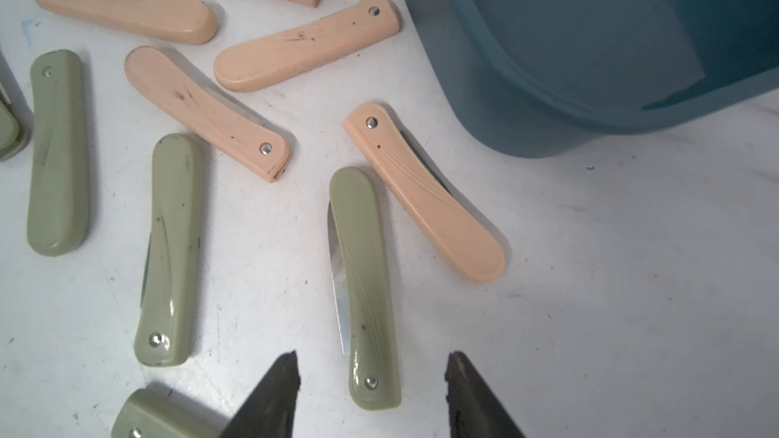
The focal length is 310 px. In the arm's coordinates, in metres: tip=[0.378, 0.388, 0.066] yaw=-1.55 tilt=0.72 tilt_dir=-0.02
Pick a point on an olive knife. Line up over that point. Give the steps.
Olive knife: at (365, 280)
Where the gripper would land: (371, 345)
Gap right in the image ≈ -0.003 m
Gap up in the image ≈ 0.025 m
Image right, in the arm's axes = (cos(yaw), sin(yaw)) = (cos(-1.55), sin(-1.55)) = (0.021, -1.000)
Image up, in the arm's axes = (-sin(yaw), cos(yaw)) = (1.000, 0.021)
Move = gap right × image right + gap up × image up = -0.003 × (0.021, -1.000) + 0.025 × (1.000, 0.021) = (0.025, 0.004) m
Target = tip + move = (0.378, 0.388) + (0.025, 0.004) = (0.403, 0.392) m
Distance to move = √(0.025² + 0.004²) = 0.025 m
Lined up already (within 0.02 m)? 0.025 ≥ 0.02, so no
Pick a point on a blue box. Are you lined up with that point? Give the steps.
Blue box: at (609, 39)
Where the gripper would land: (371, 345)
Gap right in the image ≈ 0.128 m
Gap up in the image ≈ 0.144 m
Image right, in the arm's axes = (cos(yaw), sin(yaw)) = (cos(-1.55), sin(-1.55)) = (0.021, -1.000)
Image up, in the arm's axes = (-sin(yaw), cos(yaw)) = (1.000, 0.021)
Move = gap right × image right + gap up × image up = 0.128 × (0.021, -1.000) + 0.144 × (1.000, 0.021) = (0.147, -0.125) m
Target = tip + move = (0.378, 0.388) + (0.147, -0.125) = (0.525, 0.263) m
Distance to move = √(0.147² + (-0.125)²) = 0.193 m
Lined up (within 0.02 m)? 0.193 ≥ 0.02, so no
